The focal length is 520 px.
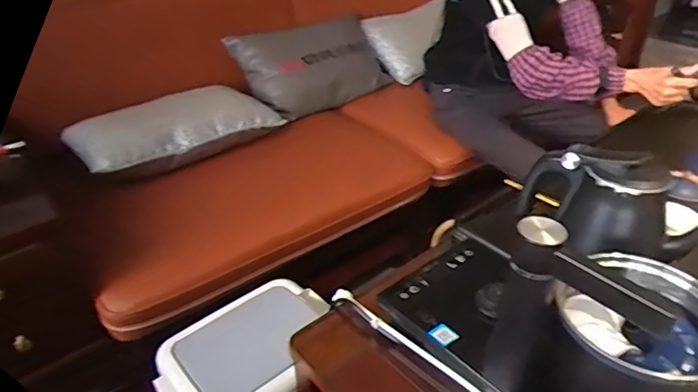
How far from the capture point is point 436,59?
1.478m

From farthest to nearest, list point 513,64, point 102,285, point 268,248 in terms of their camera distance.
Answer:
point 513,64
point 268,248
point 102,285

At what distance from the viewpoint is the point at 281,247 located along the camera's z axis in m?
1.104

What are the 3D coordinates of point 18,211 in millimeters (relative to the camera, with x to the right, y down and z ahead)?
(-761, 36, 1192)

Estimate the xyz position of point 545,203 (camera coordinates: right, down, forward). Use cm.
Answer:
(30.5, 1.1, 80.3)

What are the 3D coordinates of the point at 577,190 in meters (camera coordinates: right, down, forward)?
(0.310, -0.008, 0.704)

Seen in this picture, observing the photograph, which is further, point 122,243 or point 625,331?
point 122,243

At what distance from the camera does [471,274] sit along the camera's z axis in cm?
76.4

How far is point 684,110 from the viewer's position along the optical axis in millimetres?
1155

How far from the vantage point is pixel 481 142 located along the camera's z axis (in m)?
1.412

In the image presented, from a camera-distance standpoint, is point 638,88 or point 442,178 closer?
point 638,88

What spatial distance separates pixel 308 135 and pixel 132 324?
669 millimetres

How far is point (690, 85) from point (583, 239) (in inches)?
24.62

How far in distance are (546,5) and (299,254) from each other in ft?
2.993

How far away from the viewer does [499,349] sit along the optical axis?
596 mm

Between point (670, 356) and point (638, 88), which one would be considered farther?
point (638, 88)

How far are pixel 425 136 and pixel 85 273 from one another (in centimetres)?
92.6

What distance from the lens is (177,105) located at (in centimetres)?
118.9

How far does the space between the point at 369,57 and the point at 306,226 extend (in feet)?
2.376

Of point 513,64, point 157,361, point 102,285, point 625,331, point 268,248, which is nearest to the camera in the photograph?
point 625,331

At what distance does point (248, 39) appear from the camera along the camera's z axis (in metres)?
1.411

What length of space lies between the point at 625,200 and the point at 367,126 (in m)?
0.917

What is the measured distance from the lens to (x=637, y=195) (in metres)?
0.640
